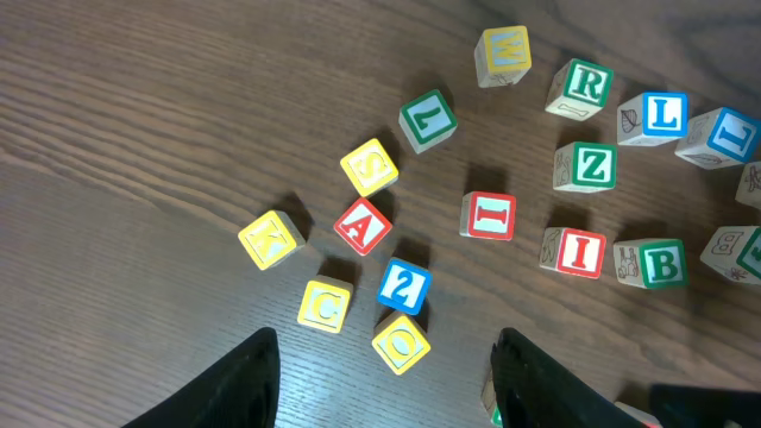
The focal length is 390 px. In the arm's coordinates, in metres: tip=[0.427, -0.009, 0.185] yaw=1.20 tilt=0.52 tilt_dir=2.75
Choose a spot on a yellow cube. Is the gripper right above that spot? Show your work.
Yellow cube: pixel (369, 167)
Spot straight below the gripper: (377, 277)
Gap right in the picture ~ -0.007 m
Gap up in the picture ~ 0.077 m
Picture right, in the arm's axes = (cos(yaw), sin(yaw)) = (cos(1.20), sin(1.20)) = (0.362, 0.932)
Picture up, in the arm's axes = (-sin(yaw), cos(yaw)) = (-0.932, 0.362)
Move = gap right * picture right + gap up * picture up = -0.007 * (0.362, 0.932) + 0.077 * (-0.932, 0.362) = (-0.074, 0.021) m
New position = tip + move = (0.427, -0.009) + (-0.074, 0.021) = (0.353, 0.012) m
Length of the move = sqrt((-0.074)**2 + 0.021**2) = 0.077 m
Lined up (within 0.02 m)? 0.077 >= 0.02, so no
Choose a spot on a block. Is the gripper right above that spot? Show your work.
Block: pixel (719, 143)
Spot straight below the gripper: (377, 277)
Gap right in the picture ~ 0.230 m
Gap up in the picture ~ 0.096 m
Picture right, in the arm's axes = (cos(yaw), sin(yaw)) = (cos(1.20), sin(1.20)) = (0.362, 0.932)
Picture up, in the arm's axes = (-sin(yaw), cos(yaw)) = (-0.932, 0.362)
Move = gap right * picture right + gap up * picture up = 0.230 * (0.362, 0.932) + 0.096 * (-0.932, 0.362) = (-0.006, 0.249) m
New position = tip + move = (0.427, -0.009) + (-0.006, 0.249) = (0.421, 0.240) m
Length of the move = sqrt((-0.006)**2 + 0.249**2) = 0.249 m
Lined up (within 0.02 m)? 0.249 >= 0.02, so no
